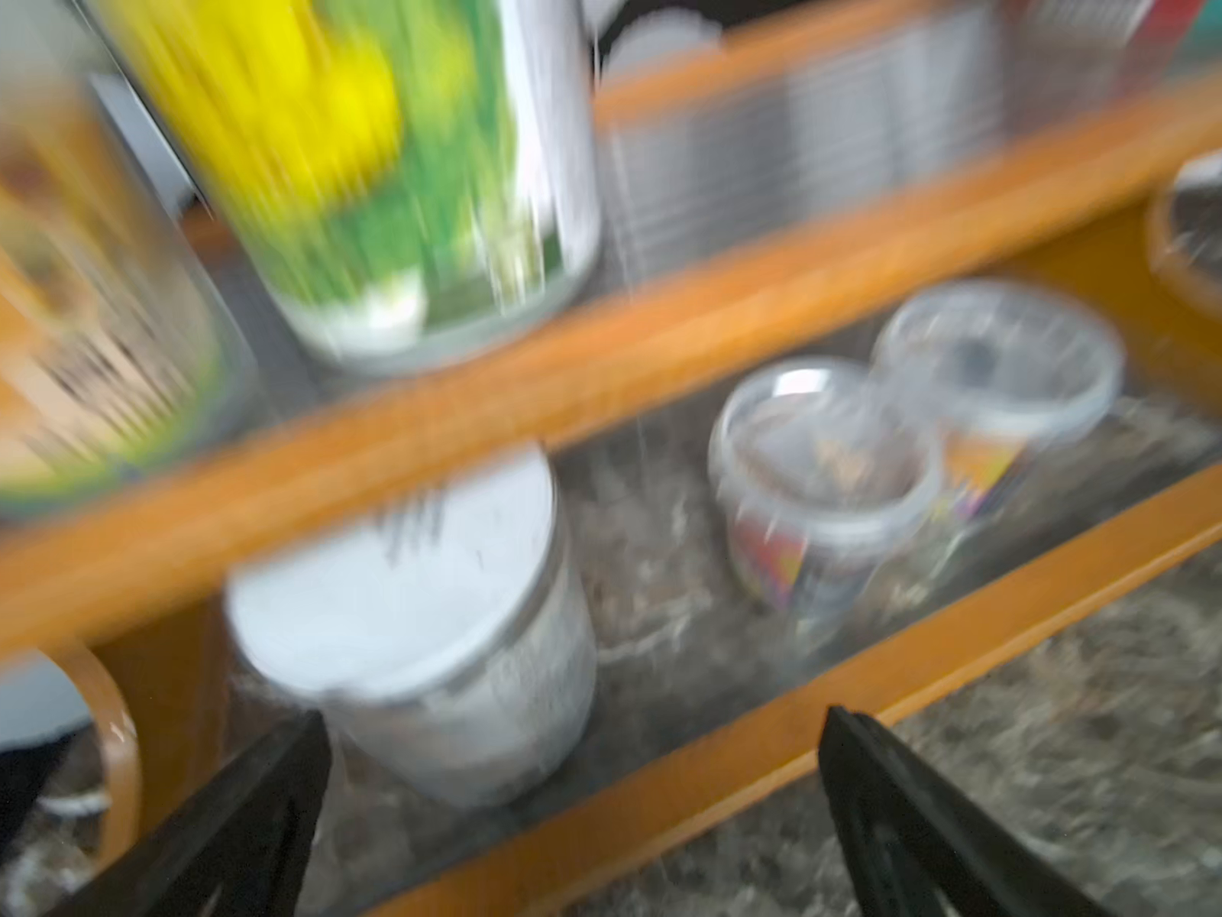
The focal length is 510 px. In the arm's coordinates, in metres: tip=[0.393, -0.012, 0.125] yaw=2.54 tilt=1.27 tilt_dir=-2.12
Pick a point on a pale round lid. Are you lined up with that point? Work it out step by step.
Pale round lid: pixel (366, 616)
Spot straight below the gripper: (622, 841)
Offset right in the image ≈ -0.043 m
Offset up in the image ≈ 0.022 m
Image right, in the arm's axes = (cos(yaw), sin(yaw)) = (cos(2.54), sin(2.54)) = (-0.824, 0.566)
Image up, in the arm's axes = (-sin(yaw), cos(yaw)) = (-0.566, -0.824)
Move = offset right × image right + offset up × image up = -0.043 × (-0.824, 0.566) + 0.022 × (-0.566, -0.824) = (0.023, -0.042) m
Goal = tip + move = (0.393, -0.012) + (0.023, -0.042) = (0.416, -0.054) m
Length of the move = √(0.023² + (-0.042)²) = 0.048 m
Lined up (within 0.02 m)? 0.048 ≥ 0.02, so no
